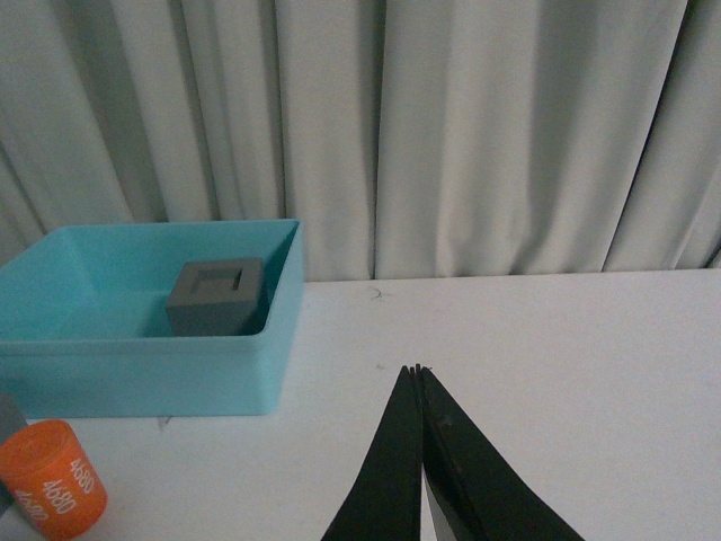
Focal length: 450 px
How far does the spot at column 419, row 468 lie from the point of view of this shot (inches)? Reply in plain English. About 2.8 inches from the camera.
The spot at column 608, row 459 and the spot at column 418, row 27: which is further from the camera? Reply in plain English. The spot at column 418, row 27, I'd say.
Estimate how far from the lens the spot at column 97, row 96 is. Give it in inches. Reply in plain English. 20.4 inches or so.
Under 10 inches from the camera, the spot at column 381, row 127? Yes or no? No.
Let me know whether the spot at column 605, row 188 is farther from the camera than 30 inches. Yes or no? No.
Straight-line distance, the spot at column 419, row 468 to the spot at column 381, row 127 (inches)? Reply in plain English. Straight line: 19.1 inches.
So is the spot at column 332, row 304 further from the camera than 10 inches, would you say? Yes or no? Yes.
